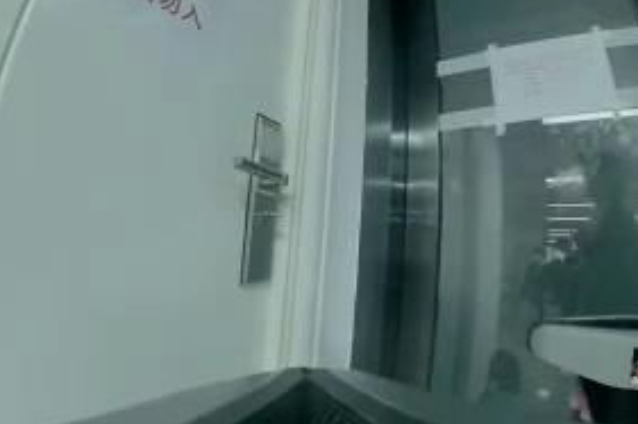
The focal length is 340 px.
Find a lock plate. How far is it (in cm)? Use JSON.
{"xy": [259, 198], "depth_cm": 64.8}
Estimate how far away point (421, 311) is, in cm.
90.2
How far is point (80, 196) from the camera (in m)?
0.397
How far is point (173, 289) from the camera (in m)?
0.501
